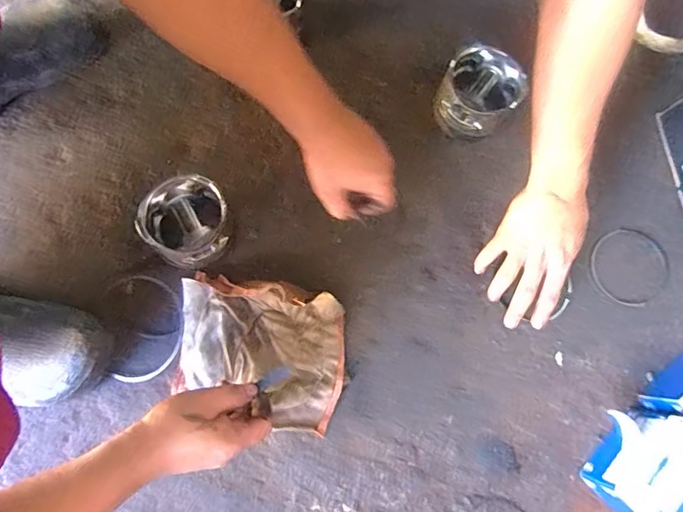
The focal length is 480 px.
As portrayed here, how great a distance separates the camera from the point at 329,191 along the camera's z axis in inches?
19.50

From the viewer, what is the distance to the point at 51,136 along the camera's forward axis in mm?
612

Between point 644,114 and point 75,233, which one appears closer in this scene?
point 75,233

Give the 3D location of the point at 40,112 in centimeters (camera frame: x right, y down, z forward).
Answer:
(-39.5, -18.8, 61.7)

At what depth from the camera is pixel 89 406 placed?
0.548 meters

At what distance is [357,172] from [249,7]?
0.613 feet

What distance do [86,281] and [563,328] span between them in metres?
0.585

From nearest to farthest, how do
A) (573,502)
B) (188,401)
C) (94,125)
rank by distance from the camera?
(188,401), (573,502), (94,125)

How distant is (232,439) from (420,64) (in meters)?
0.529

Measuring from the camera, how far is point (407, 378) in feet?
1.868

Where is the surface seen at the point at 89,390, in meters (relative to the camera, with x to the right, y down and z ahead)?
(-0.290, 0.155, 0.547)

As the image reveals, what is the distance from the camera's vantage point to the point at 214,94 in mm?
637

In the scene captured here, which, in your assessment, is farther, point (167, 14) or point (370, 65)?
point (370, 65)

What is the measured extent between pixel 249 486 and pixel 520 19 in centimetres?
70.4

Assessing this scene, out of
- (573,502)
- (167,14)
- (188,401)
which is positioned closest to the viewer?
(167,14)

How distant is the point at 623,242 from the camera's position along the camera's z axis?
61.7cm

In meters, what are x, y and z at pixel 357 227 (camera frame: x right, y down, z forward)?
(0.021, -0.036, 0.604)

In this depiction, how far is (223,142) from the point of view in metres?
0.622

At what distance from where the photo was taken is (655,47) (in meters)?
0.666

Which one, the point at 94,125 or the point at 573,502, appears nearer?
the point at 573,502

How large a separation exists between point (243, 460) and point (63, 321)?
0.253m

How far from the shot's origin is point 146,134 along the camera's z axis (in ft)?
2.034

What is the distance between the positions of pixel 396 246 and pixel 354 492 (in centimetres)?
29.1
